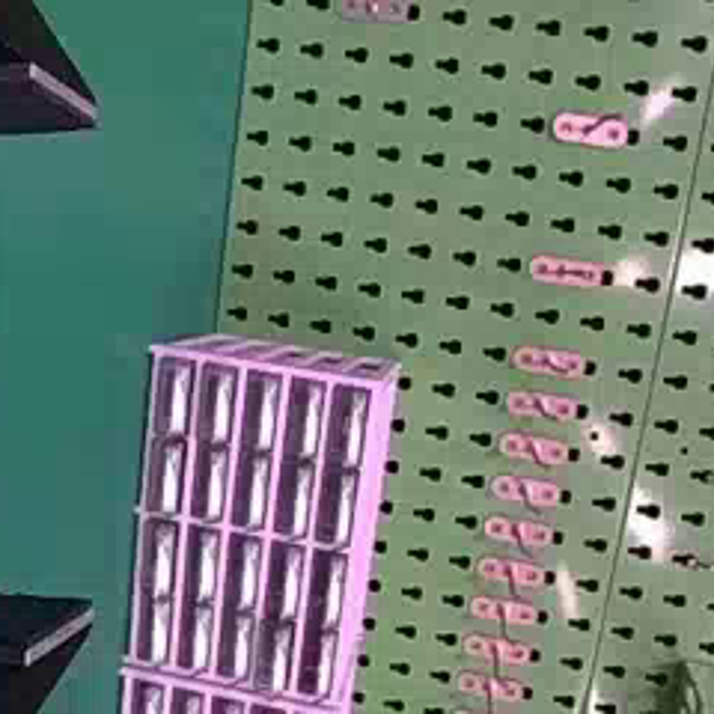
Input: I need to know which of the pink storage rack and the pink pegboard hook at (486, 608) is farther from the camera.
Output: The pink pegboard hook
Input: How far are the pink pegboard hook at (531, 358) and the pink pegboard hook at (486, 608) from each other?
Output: Around 30.1 cm
